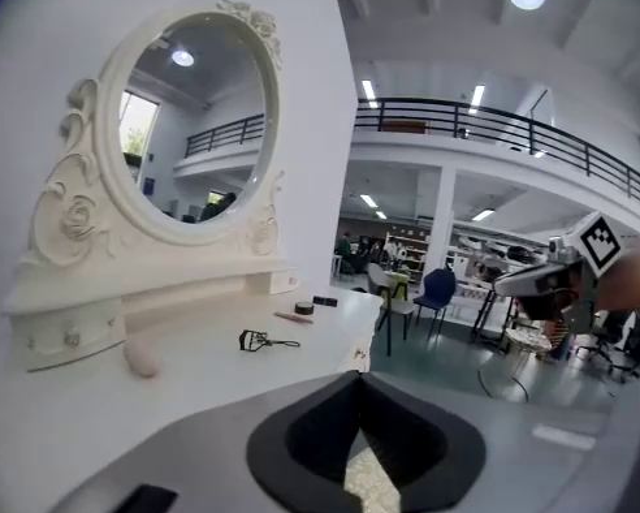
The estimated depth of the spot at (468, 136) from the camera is 245.3 centimeters.
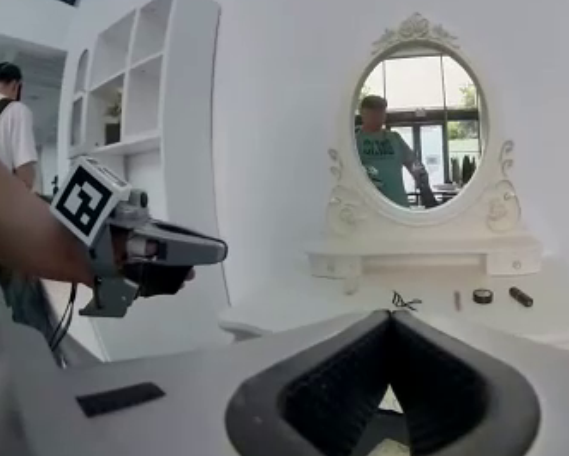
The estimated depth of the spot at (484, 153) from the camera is 61.5 centimeters.
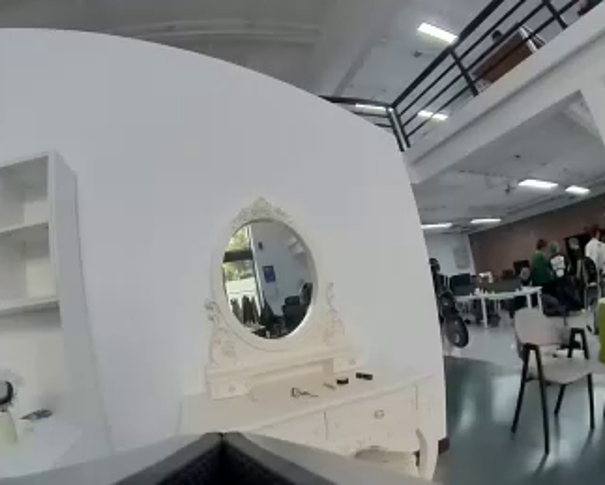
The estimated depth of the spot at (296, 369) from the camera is 123.7 centimeters.
